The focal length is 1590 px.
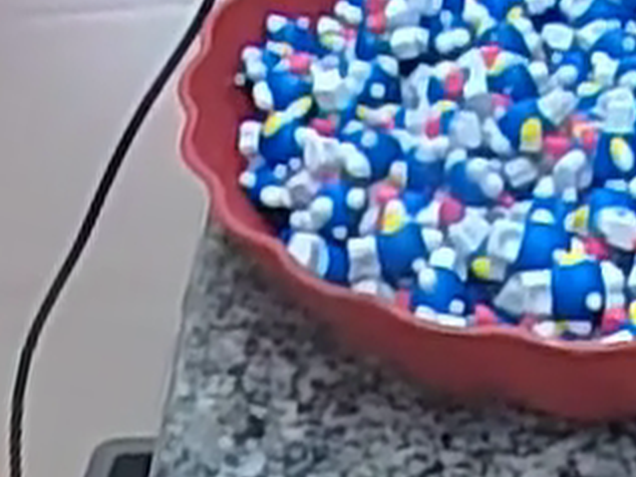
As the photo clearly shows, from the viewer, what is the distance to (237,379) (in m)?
0.408

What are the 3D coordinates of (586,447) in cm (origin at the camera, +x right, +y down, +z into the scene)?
(6.3, 4.9, 36.8)

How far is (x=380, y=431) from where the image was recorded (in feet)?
1.264

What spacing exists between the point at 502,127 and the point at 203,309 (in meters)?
0.097

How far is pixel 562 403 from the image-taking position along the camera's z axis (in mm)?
352

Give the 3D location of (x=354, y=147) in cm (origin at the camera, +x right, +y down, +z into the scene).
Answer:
(0.9, -2.2, 39.8)

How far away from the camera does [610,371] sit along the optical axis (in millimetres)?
328

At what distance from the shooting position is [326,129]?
0.414m

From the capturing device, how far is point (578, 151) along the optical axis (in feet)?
1.237

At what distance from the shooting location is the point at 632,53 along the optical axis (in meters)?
0.414

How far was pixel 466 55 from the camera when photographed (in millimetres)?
427

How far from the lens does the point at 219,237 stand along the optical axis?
44.3 cm

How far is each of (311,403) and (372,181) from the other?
5.7 centimetres

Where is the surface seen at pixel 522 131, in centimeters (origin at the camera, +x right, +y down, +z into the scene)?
(4.9, -2.6, 38.5)
